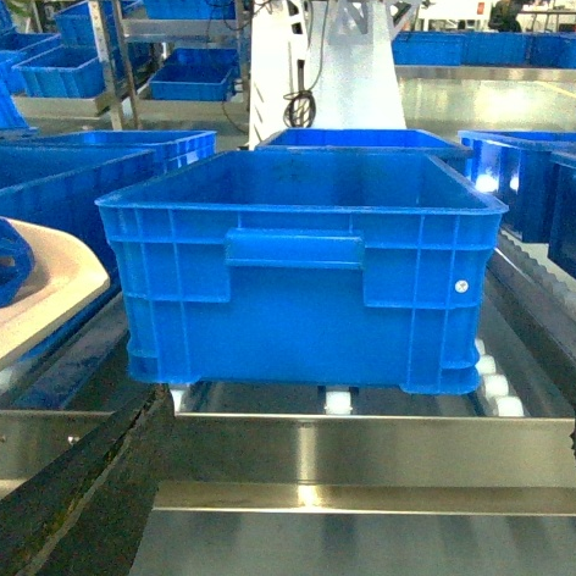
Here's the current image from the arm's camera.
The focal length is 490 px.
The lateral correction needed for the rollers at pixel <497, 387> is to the right.
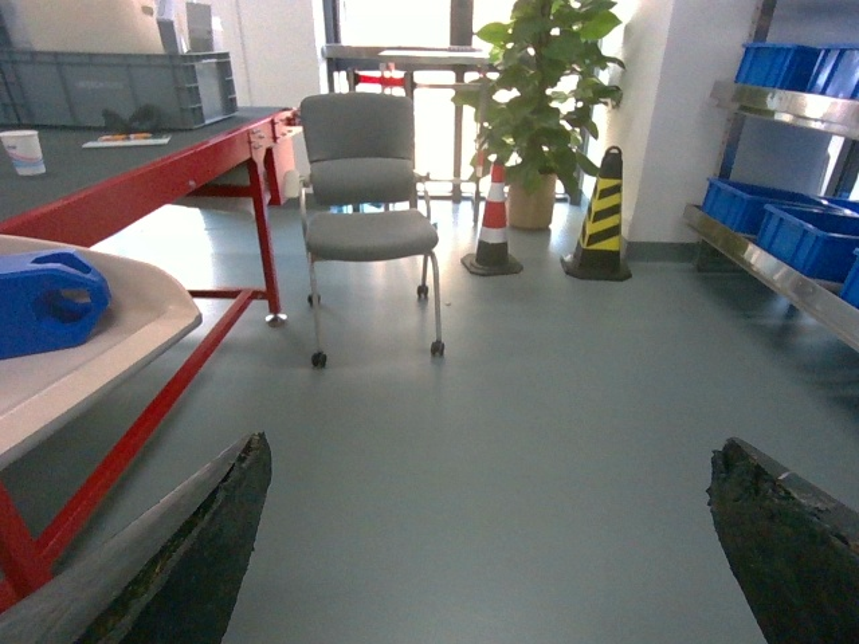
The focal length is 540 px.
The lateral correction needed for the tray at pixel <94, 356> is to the left.
